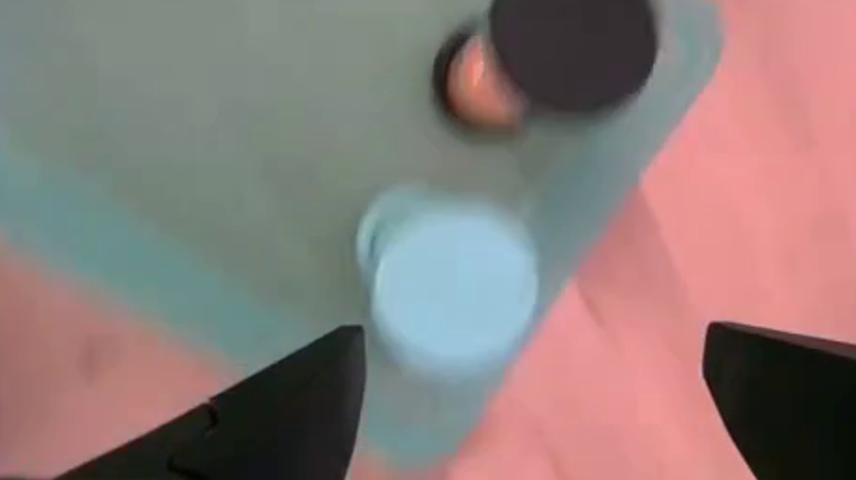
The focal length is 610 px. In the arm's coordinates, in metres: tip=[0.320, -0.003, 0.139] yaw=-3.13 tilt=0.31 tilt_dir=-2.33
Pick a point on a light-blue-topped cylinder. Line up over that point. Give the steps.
Light-blue-topped cylinder: at (447, 280)
Going straight down, the gripper lands at: (481, 291)
Offset right in the image ≈ -0.009 m
Offset up in the image ≈ 0.003 m
Image right, in the arm's axes = (cos(yaw), sin(yaw)) = (cos(-3.13), sin(-3.13)) = (-1.000, -0.012)
Image up, in the arm's axes = (-sin(yaw), cos(yaw)) = (0.012, -1.000)
Move = offset right * image right + offset up * image up = -0.009 * (-1.000, -0.012) + 0.003 * (0.012, -1.000) = (0.009, -0.003) m
New position = tip + move = (0.320, -0.003) + (0.009, -0.003) = (0.329, -0.006) m
Length of the move = sqrt(0.009^2 + (-0.003)^2) = 0.009 m
Lined up to begin with (within 0.02 m)? 0.009 < 0.02, so yes
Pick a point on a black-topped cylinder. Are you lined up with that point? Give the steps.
Black-topped cylinder: at (573, 29)
Going straight down, the gripper lands at: (481, 291)
Offset right in the image ≈ 0.024 m
Offset up in the image ≈ 0.068 m
Image right, in the arm's axes = (cos(yaw), sin(yaw)) = (cos(-3.13), sin(-3.13)) = (-1.000, -0.012)
Image up, in the arm's axes = (-sin(yaw), cos(yaw)) = (0.012, -1.000)
Move = offset right * image right + offset up * image up = 0.024 * (-1.000, -0.012) + 0.068 * (0.012, -1.000) = (-0.023, -0.068) m
New position = tip + move = (0.320, -0.003) + (-0.023, -0.068) = (0.297, -0.071) m
Length of the move = sqrt((-0.023)^2 + (-0.068)^2) = 0.072 m
Lined up (within 0.02 m)? 0.072 >= 0.02, so no
